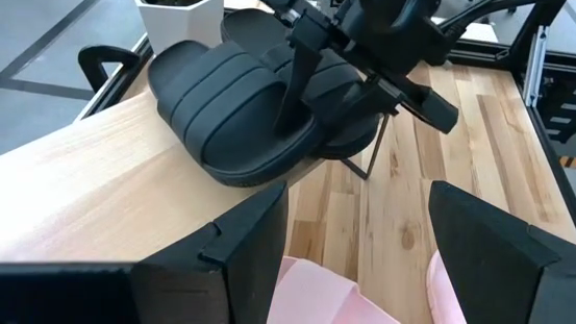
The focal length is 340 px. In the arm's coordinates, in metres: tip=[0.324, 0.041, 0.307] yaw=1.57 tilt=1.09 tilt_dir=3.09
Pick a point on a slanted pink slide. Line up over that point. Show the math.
Slanted pink slide: pixel (318, 297)
Going straight down, the gripper lands: below the image
Gap right in the image ≈ -0.005 m
Gap up in the image ≈ 0.054 m
Image right, in the arm's axes = (cos(yaw), sin(yaw)) = (cos(1.57), sin(1.57)) = (0.001, 1.000)
Image up, in the arm's axes = (-sin(yaw), cos(yaw)) = (-1.000, 0.001)
Move = gap right × image right + gap up × image up = -0.005 × (0.001, 1.000) + 0.054 × (-1.000, 0.001) = (-0.054, -0.005) m
New position = tip + move = (0.324, 0.041) + (-0.054, -0.005) = (0.270, 0.036) m
Distance to move = √((-0.054)² + (-0.005)²) = 0.054 m
Already lined up (within 0.02 m)? 0.054 ≥ 0.02, so no
